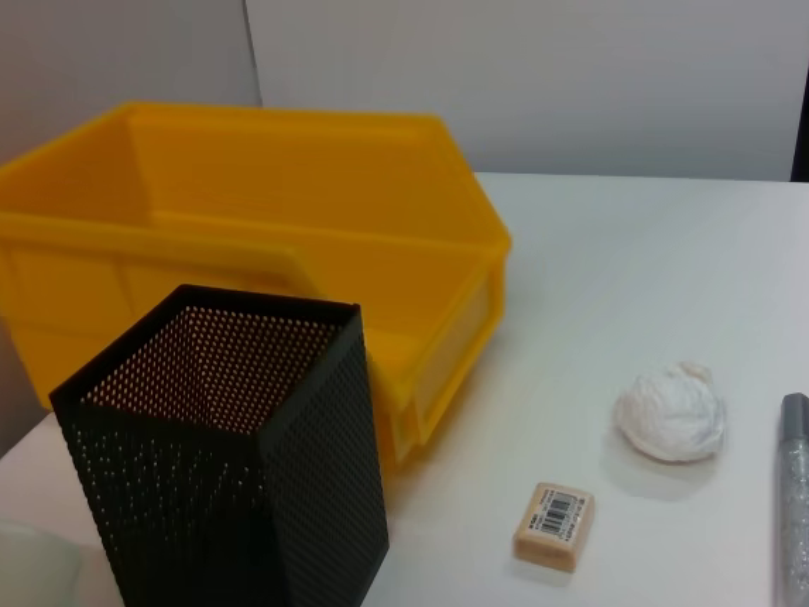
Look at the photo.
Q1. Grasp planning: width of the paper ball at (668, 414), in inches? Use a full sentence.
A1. For the paper ball at (668, 414), the width is 1.6in.

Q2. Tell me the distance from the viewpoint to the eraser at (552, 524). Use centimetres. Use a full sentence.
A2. The eraser at (552, 524) is at a depth of 31.9cm.

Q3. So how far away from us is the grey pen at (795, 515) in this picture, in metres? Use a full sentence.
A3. Along the camera's viewing axis, the grey pen at (795, 515) is 0.314m out.

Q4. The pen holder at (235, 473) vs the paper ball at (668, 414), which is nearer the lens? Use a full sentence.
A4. Between the pen holder at (235, 473) and the paper ball at (668, 414), the one closer to the camera is the pen holder.

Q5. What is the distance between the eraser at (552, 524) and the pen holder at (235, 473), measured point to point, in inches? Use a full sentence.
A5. The pen holder at (235, 473) lies at a distance from the eraser at (552, 524) of about 5.4in.

